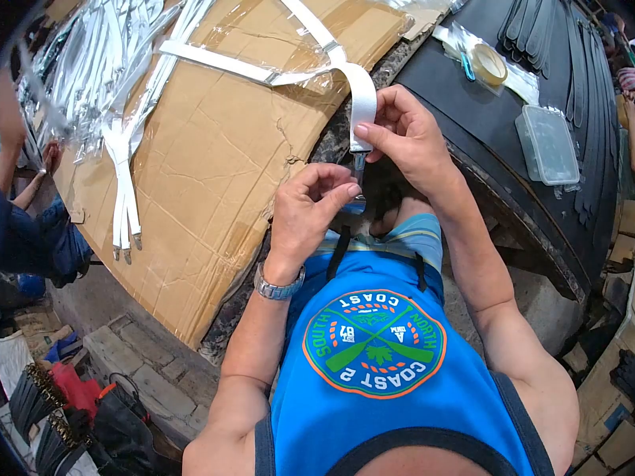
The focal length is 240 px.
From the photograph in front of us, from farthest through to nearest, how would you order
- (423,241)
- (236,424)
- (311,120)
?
(423,241) > (311,120) > (236,424)

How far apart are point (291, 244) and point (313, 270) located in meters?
0.24

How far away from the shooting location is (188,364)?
4.167ft

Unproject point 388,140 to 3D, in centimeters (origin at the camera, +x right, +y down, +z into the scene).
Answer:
(6.9, -9.7, 22.0)

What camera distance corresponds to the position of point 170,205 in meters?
0.37

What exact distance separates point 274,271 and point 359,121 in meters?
0.19

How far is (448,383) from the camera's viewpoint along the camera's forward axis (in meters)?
0.19

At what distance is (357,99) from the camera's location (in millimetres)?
208

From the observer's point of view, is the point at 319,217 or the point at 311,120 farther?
the point at 311,120

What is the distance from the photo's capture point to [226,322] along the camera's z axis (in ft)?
1.31

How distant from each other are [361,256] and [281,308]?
253mm

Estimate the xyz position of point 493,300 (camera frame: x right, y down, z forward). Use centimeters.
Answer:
(25.1, 8.7, 27.4)

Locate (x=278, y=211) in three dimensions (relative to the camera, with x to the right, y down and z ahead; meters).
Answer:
(-0.044, -0.029, 0.271)

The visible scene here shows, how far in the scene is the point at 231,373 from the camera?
30.0 cm

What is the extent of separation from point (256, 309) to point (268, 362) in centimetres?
9.1

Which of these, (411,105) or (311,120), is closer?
(411,105)

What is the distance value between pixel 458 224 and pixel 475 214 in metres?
0.03

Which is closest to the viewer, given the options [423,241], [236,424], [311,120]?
[236,424]

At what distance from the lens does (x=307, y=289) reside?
0.49 meters

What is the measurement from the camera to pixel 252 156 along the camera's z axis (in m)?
0.35

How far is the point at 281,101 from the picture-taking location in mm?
336

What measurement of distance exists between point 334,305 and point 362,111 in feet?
0.86
